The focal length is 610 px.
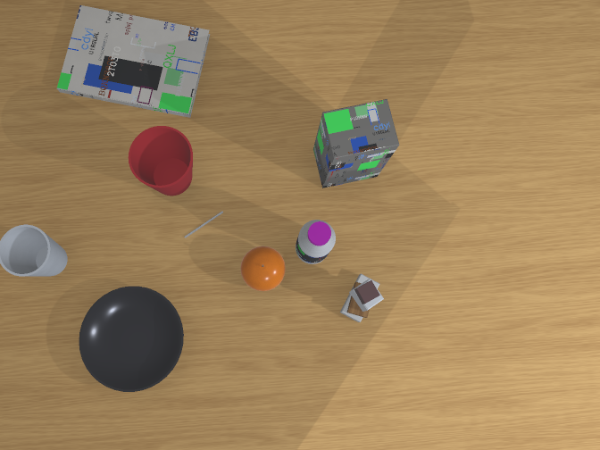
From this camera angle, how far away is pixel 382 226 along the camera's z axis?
92.2 cm

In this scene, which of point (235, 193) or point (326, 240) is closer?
point (326, 240)

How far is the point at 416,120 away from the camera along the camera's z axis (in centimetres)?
95.6

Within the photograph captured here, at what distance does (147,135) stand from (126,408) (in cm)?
38.7

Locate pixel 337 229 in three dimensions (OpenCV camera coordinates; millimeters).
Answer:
(57, 6, 917)

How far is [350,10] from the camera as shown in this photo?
98.4 cm

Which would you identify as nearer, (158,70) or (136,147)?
(136,147)

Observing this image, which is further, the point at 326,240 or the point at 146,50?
the point at 146,50

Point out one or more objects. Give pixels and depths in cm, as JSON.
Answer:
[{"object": "cup", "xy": [162, 160], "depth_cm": 91.6}, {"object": "book", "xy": [134, 61], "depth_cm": 93.3}, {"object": "bottle", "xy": [315, 241], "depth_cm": 78.1}, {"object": "bowl", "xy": [131, 338], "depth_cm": 86.7}]

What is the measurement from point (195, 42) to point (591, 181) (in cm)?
65.0

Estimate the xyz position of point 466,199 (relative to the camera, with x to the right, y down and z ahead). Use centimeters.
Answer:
(25.4, -3.9, 93.7)

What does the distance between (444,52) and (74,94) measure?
587 mm

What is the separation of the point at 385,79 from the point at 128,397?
2.033ft

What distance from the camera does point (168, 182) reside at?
0.912 meters

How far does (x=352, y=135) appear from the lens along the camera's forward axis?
2.554ft

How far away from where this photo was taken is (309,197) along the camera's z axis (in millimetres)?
924

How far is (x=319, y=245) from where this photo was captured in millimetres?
785

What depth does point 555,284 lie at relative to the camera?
3.021 ft
